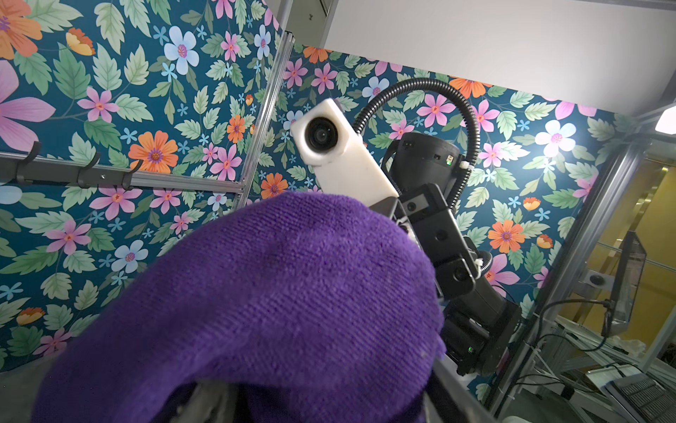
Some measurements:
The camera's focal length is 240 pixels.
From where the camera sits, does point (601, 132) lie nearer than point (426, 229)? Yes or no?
no
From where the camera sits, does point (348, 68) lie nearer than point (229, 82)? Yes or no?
no
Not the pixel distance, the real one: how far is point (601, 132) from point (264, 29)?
989 millimetres
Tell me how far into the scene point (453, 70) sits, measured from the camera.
739 millimetres
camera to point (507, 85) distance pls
692 millimetres
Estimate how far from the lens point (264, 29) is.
739 millimetres
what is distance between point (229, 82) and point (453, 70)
689 millimetres
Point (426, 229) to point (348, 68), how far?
824 millimetres
